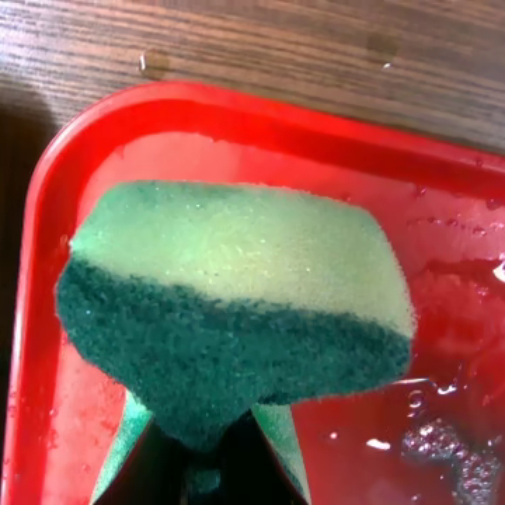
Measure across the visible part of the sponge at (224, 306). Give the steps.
Real span ≈ 5.1 cm
Endpoints: (67, 333), (402, 277)
Apparent span = √((402 - 67)² + (333 - 277)²) = 340 px
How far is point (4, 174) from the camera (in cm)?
15.5
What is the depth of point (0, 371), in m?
0.182
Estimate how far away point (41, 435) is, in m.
0.185
